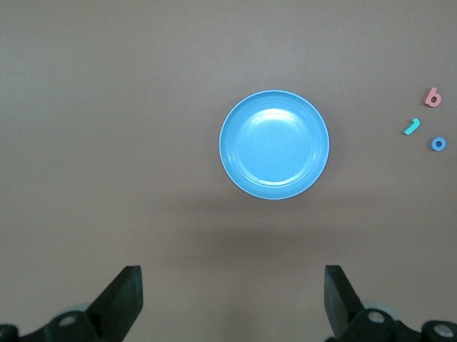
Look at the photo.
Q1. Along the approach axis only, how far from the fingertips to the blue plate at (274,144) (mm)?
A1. 415 millimeters

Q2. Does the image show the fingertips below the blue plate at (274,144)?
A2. yes

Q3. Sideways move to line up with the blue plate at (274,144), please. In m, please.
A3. right: 0.048 meters

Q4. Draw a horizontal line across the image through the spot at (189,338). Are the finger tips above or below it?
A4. above

